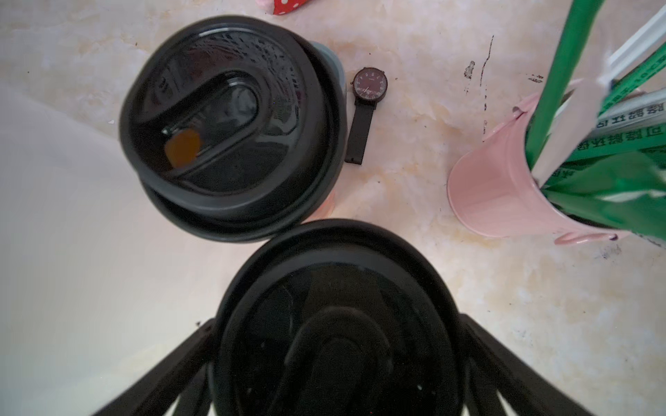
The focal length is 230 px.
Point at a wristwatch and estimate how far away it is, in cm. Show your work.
Pixel: (364, 107)
Edges: (362, 158), (371, 67)
Span in pixels = sqrt((371 - 362)**2 + (158 - 67)**2) = 91 px
True span ~ 10.2 cm
Distance = focal length * true span / span in pixels = 230 * 10.2 / 91 = 25.8 cm
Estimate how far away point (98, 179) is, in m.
0.279
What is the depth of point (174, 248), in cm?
26.3
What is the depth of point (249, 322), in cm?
8.2
